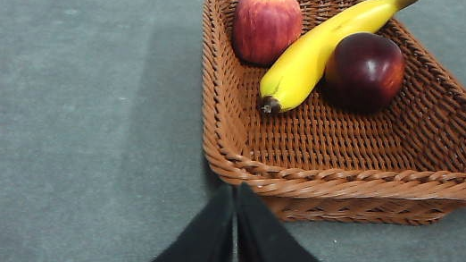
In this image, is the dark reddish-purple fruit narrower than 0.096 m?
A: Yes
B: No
A
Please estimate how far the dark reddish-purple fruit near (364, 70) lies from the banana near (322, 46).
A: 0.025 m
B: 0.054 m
B
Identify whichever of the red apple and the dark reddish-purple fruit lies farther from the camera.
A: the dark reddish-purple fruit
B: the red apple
B
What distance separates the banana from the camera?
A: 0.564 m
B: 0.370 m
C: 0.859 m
B
